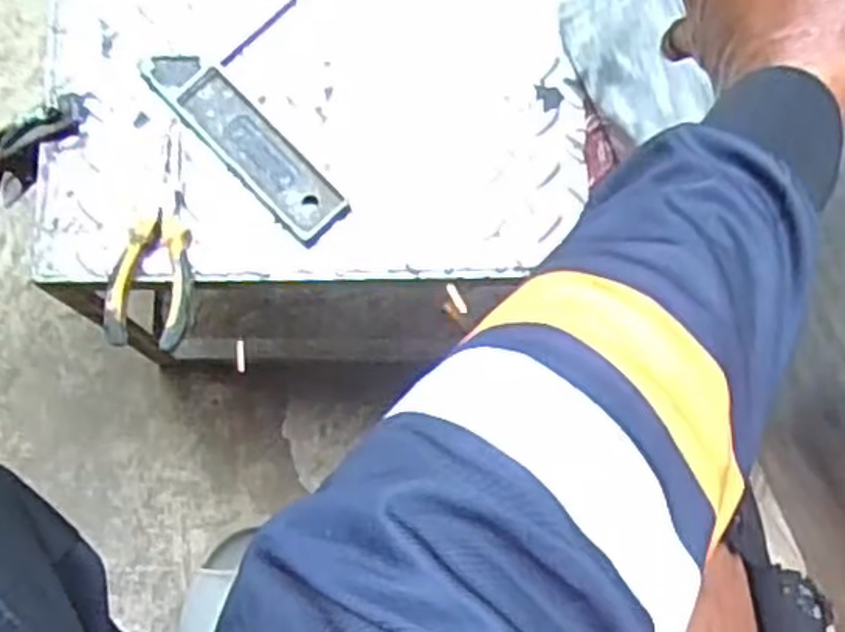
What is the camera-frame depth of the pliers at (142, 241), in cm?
65.8
